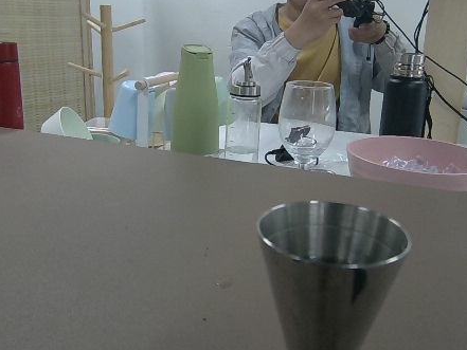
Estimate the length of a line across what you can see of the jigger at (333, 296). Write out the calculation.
Actual span ≈ 3.7 cm
Opposite edges: (276, 310), (391, 283)
Span in the image = √((391 − 276)² + (310 − 283)²) = 118 px
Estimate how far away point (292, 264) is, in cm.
13.8
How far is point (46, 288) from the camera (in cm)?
32.4
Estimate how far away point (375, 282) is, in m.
0.137
